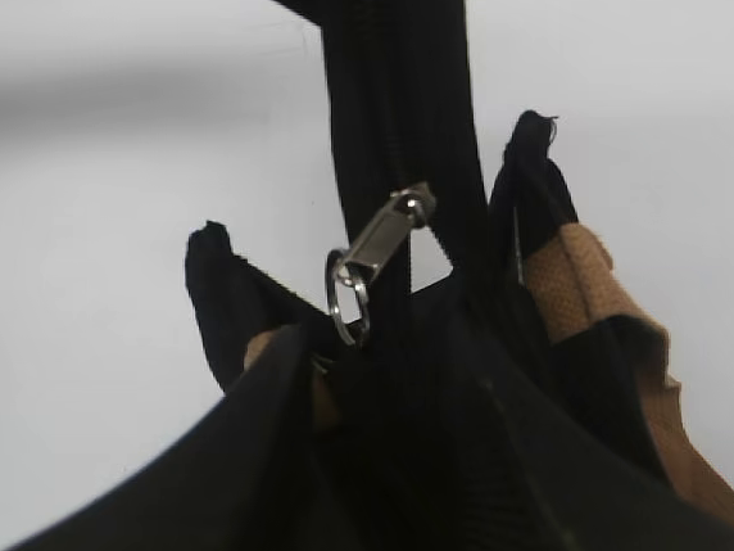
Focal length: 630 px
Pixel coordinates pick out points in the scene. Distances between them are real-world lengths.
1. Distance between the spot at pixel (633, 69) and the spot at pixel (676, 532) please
15.8 in
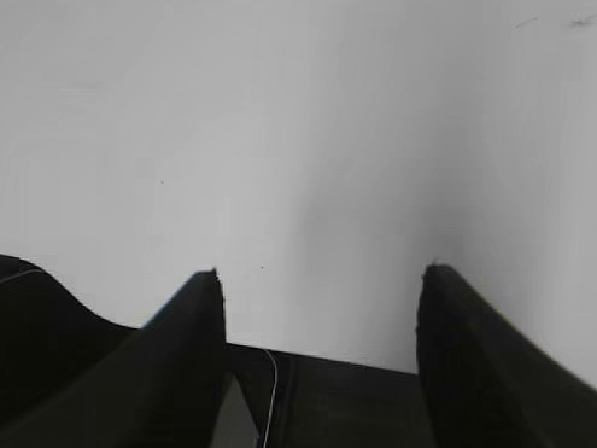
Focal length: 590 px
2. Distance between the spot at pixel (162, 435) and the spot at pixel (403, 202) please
8.3 in
